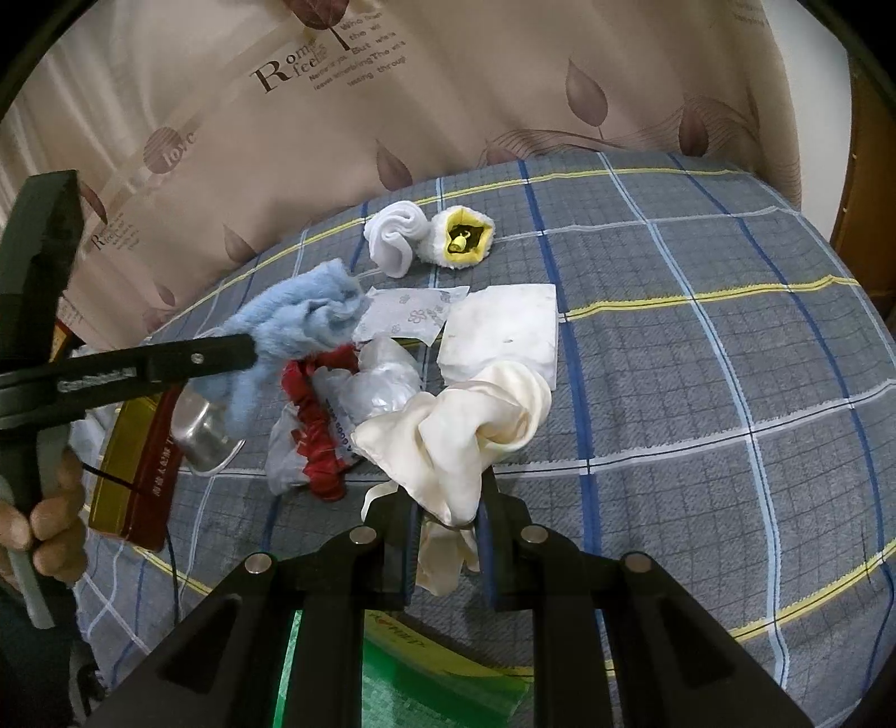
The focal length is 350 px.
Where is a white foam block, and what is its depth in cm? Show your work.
Location: (499, 322)
Opposite edges: (443, 332), (557, 337)
Apparent span = √((557 - 443)² + (337 - 332)²) = 114 px
True span ≈ 7.1 cm
Distance from the camera = focal length × true span / apparent span = 350 × 7.1 / 114 = 21.8 cm
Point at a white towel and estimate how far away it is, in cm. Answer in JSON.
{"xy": [399, 223], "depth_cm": 26.2}
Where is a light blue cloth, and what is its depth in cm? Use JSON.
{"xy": [306, 314], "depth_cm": 16.0}
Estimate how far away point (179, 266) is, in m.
0.49
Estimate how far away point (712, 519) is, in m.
0.13
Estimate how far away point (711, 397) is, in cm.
16.2
